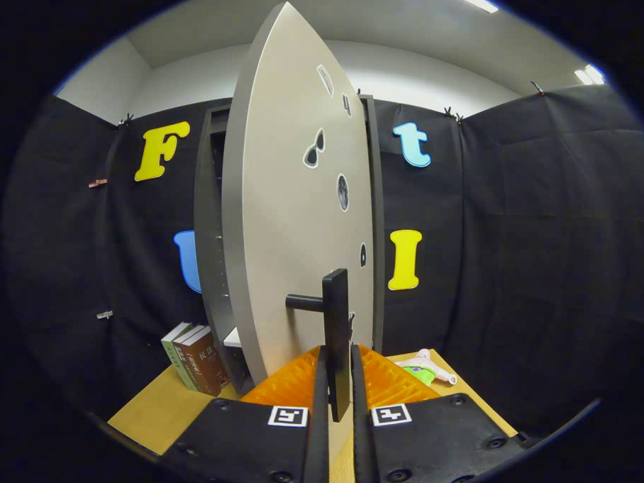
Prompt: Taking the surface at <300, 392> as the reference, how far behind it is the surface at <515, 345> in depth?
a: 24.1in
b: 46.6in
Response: a

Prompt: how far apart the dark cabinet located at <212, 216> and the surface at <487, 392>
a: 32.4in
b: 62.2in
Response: b

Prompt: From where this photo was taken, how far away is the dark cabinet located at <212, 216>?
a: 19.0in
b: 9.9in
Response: a

